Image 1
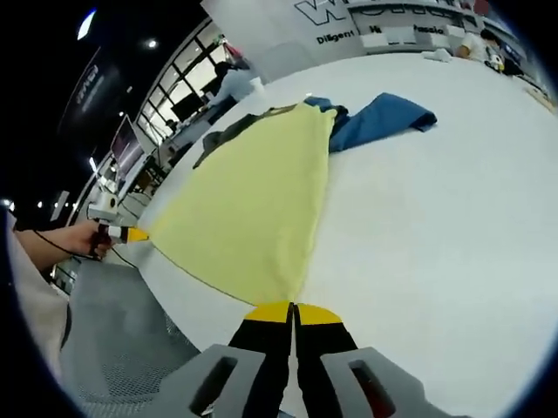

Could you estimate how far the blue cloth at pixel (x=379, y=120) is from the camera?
192 millimeters
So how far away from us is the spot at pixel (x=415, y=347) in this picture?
76 millimeters
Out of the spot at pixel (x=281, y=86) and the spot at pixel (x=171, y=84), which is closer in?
the spot at pixel (x=281, y=86)
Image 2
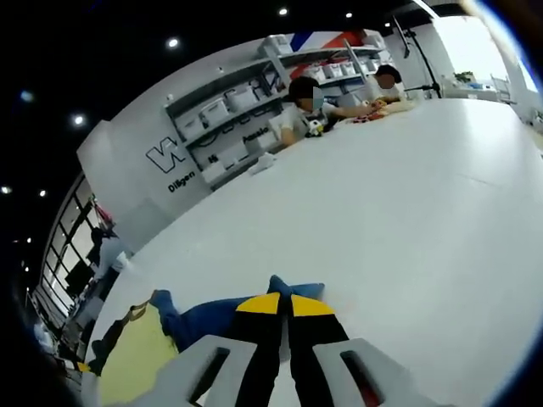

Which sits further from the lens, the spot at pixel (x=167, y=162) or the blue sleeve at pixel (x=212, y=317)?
the spot at pixel (x=167, y=162)
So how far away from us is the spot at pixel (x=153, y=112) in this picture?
1782 millimeters
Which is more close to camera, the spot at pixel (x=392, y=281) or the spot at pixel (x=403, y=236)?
the spot at pixel (x=392, y=281)
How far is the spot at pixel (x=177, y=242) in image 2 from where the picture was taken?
544 millimeters
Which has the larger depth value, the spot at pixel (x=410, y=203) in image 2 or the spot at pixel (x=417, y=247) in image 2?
the spot at pixel (x=410, y=203) in image 2
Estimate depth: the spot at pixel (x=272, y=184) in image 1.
232 millimeters
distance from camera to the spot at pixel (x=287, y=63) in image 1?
967 millimeters
